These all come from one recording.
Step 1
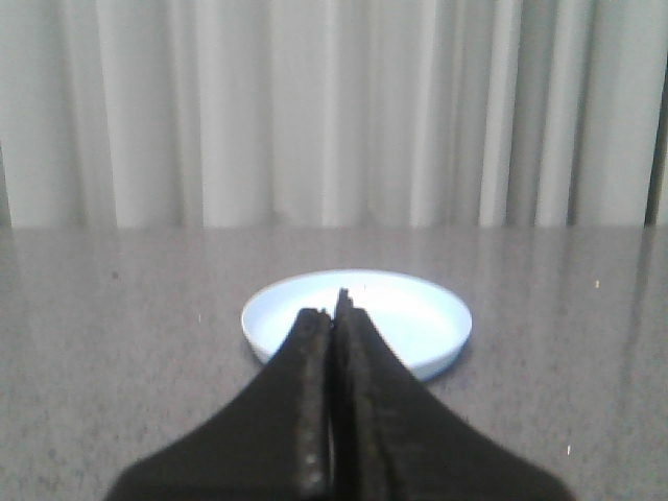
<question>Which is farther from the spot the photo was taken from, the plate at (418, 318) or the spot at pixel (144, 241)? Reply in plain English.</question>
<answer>Looks like the spot at pixel (144, 241).</answer>
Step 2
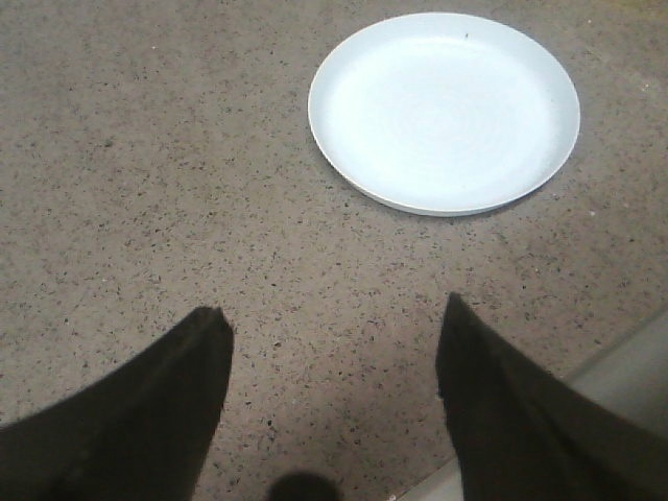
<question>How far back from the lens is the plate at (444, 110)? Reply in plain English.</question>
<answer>Looks like 14.6 inches.</answer>
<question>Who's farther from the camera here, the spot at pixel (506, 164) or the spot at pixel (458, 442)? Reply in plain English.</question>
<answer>That would be the spot at pixel (506, 164).</answer>
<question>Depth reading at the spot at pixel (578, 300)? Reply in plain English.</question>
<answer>11.6 inches, roughly.</answer>
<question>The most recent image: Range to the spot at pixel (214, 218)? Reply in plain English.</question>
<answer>I'd say 13.3 inches.</answer>
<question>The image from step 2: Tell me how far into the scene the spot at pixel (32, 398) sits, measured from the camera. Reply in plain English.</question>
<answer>About 11.1 inches from the camera.</answer>
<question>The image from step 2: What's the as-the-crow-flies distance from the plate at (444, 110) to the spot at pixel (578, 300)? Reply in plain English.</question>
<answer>Estimated: 6.3 inches.</answer>
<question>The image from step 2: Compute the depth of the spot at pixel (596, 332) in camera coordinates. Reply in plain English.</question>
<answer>Its depth is about 11.2 inches.</answer>
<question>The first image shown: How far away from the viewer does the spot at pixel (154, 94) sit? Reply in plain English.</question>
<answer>Its depth is about 28.5 inches.</answer>
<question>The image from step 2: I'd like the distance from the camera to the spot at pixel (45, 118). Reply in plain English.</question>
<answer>Roughly 15.5 inches from the viewpoint.</answer>
